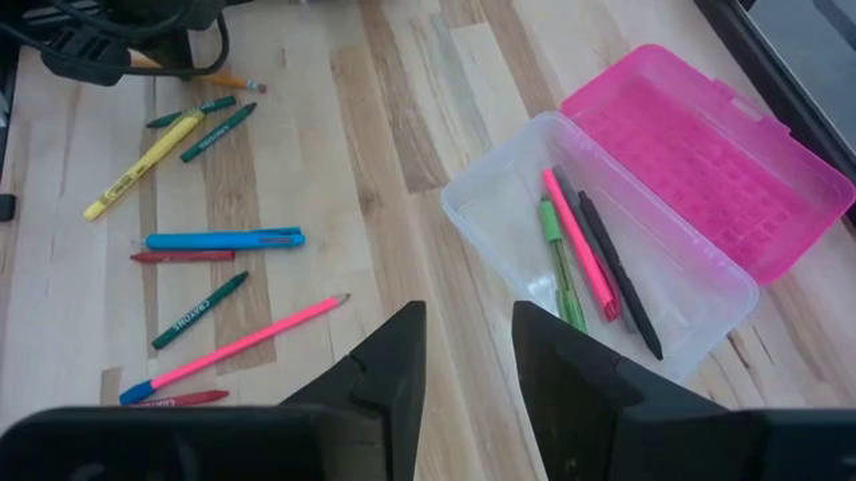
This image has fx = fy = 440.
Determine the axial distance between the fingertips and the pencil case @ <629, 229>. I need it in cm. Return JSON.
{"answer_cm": 24.8}

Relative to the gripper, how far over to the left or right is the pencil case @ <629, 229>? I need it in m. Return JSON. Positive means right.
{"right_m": 0.157}

